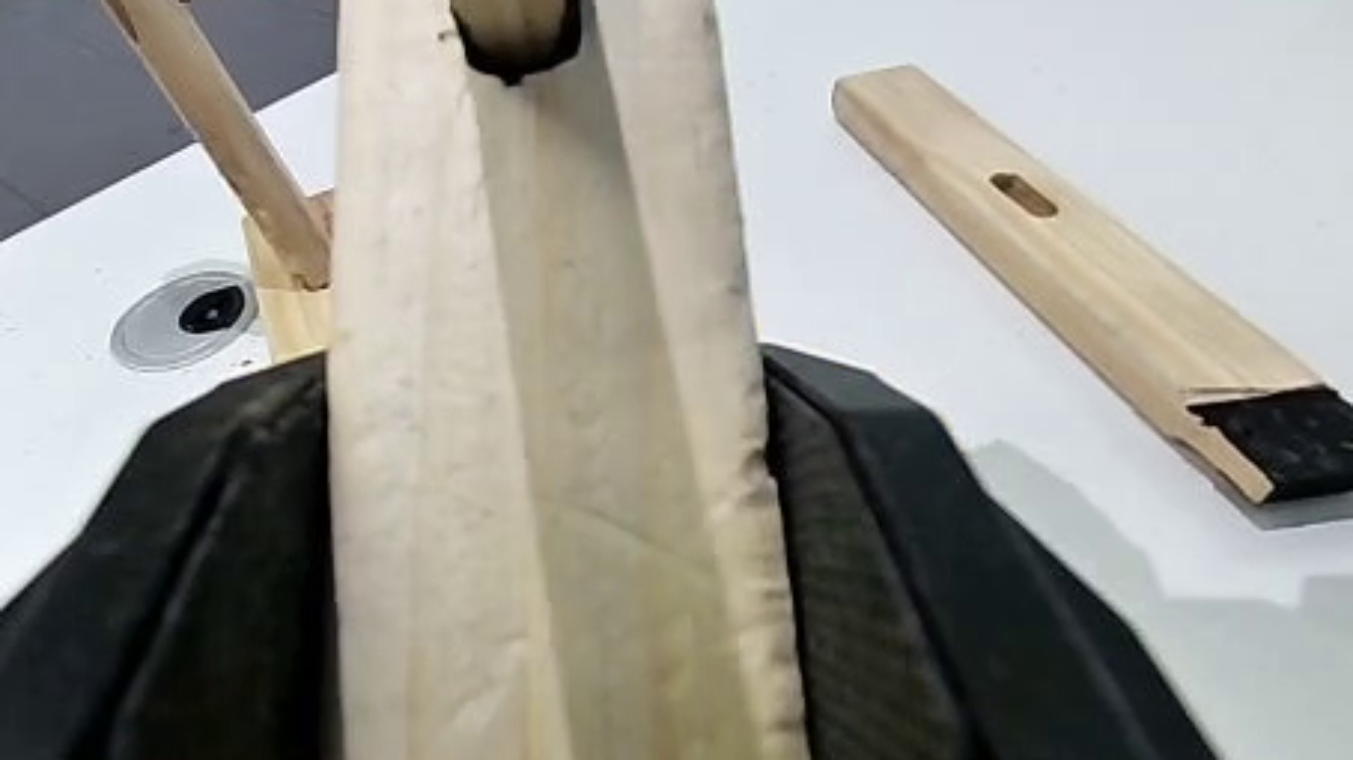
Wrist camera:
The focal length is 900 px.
To reach the loose leg at (x=1095, y=272), which way would the wooden leg at (x=558, y=499) need to slide across the image, right or left?
[a] right
[b] left
Answer: [a] right
Which way does the wooden leg at (x=558, y=499) need to move relative to the camera to reach the loose leg at (x=1095, y=272), farther or closer?
[a] closer
[b] farther
Answer: [b] farther
For the wooden leg at (x=558, y=499) to reach the loose leg at (x=1095, y=272), which vertical direction in the image does it need to move?
[a] up
[b] down
Answer: [a] up
Is the loose leg at (x=1095, y=272) less wide than 20 mm?
[a] No
[b] Yes
Answer: [a] No
